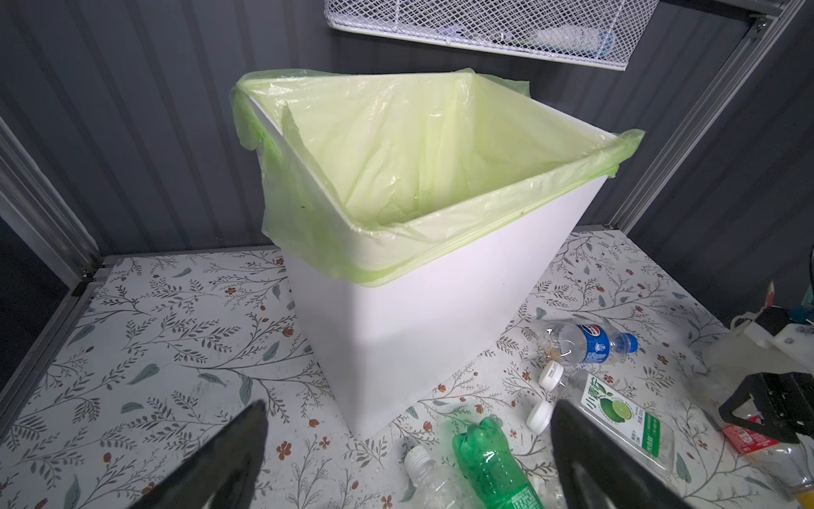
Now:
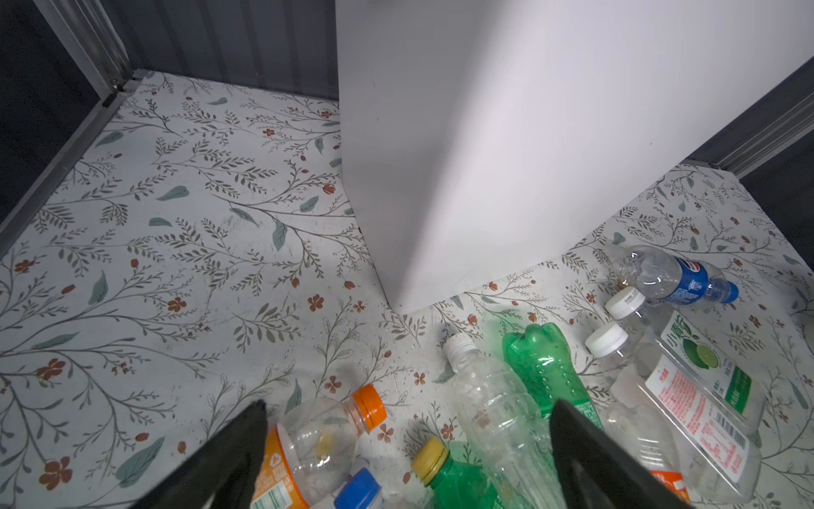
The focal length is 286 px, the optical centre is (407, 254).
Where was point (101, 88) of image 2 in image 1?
[71, 279]
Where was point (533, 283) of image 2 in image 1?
[476, 375]
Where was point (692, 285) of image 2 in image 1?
[597, 347]
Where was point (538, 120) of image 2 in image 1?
[403, 324]
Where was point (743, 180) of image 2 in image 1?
[630, 233]
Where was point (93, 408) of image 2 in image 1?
out of view
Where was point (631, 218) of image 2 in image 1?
[548, 291]
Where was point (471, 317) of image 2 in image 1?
[426, 424]
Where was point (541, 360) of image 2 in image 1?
[484, 456]
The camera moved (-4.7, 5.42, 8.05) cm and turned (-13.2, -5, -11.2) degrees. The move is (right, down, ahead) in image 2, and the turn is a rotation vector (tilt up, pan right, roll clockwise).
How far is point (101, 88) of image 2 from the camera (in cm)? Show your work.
In image 1: (71, 279)
Lens distortion: small, but non-square pixels can throw off triangulation
Estimated depth ≈ 43.3 cm
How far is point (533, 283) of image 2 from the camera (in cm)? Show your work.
In image 1: (476, 375)
Lens distortion: small, but non-square pixels can throw off triangulation
Estimated depth ≈ 37.0 cm
